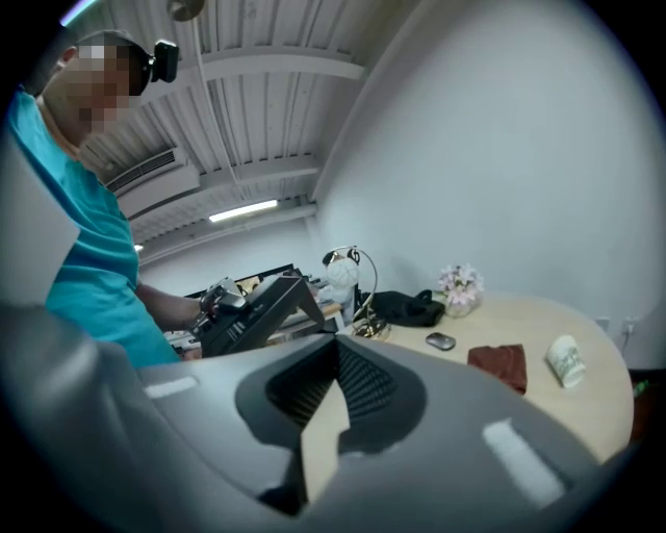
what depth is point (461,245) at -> 36.3 inches.
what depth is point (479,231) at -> 30.7 inches.
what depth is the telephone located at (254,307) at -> 9.4 inches.
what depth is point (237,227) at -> 113.9 inches.
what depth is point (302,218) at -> 152.1 inches.
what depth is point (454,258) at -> 39.5 inches.
